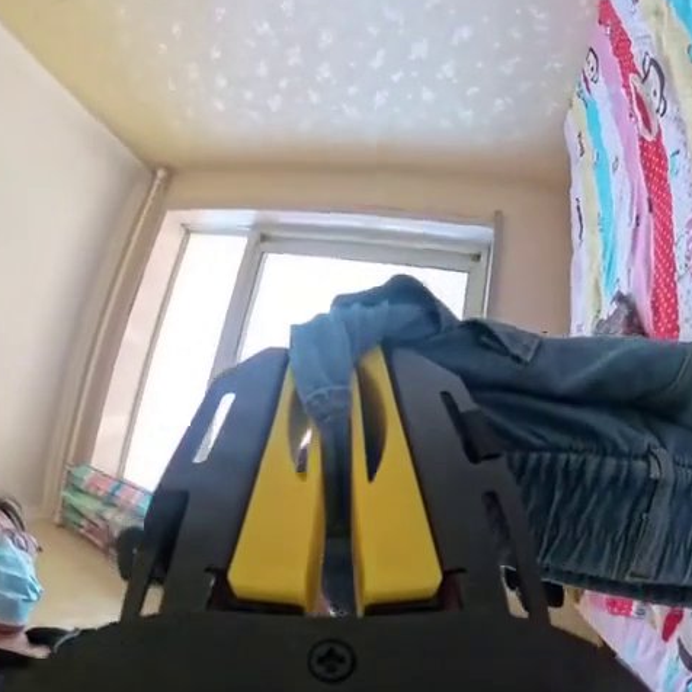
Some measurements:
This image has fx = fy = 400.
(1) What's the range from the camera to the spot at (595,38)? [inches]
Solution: 34.7 in
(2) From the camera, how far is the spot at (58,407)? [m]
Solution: 2.104 m
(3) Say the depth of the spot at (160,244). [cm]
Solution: 231.3 cm
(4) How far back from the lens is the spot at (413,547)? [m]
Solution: 0.064 m
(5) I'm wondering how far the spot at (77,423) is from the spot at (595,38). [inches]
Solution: 117.6 in
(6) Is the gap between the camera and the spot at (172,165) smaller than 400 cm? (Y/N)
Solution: Y
